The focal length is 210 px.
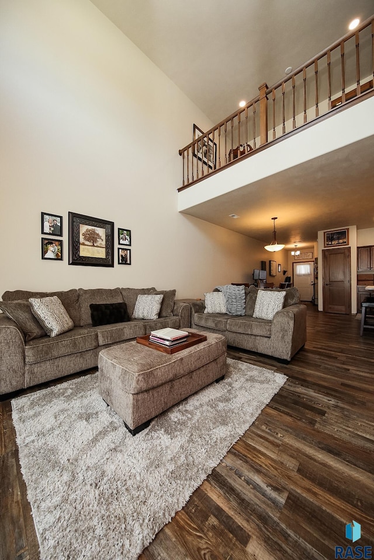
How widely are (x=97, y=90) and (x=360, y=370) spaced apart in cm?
522

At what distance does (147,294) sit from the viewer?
3.54 metres

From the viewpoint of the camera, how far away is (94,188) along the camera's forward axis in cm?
316

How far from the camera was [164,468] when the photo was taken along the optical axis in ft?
3.53

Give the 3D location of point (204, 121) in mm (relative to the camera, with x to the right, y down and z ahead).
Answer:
(443, -4077, 5301)

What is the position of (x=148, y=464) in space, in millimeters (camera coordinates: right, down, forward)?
(-204, 988, 1102)

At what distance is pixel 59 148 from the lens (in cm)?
282

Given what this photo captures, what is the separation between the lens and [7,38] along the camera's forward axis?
242cm

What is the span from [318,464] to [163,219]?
13.1 feet

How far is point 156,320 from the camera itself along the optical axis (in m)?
3.03

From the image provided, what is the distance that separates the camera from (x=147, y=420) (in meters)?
1.38

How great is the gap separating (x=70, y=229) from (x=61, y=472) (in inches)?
106

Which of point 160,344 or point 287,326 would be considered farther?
point 287,326

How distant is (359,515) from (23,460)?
5.39 feet

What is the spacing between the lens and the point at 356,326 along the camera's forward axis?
437cm

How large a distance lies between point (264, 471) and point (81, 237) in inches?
125

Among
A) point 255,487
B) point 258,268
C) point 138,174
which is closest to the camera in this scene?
point 255,487

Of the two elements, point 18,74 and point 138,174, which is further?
point 138,174

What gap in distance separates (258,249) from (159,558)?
7.91 m

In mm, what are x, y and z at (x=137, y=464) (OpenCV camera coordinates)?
(-267, 986, 1104)

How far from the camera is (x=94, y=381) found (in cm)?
204

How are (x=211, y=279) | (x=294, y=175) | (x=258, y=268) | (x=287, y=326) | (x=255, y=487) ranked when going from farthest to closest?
(x=258, y=268), (x=211, y=279), (x=294, y=175), (x=287, y=326), (x=255, y=487)

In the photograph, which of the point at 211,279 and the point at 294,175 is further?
the point at 211,279
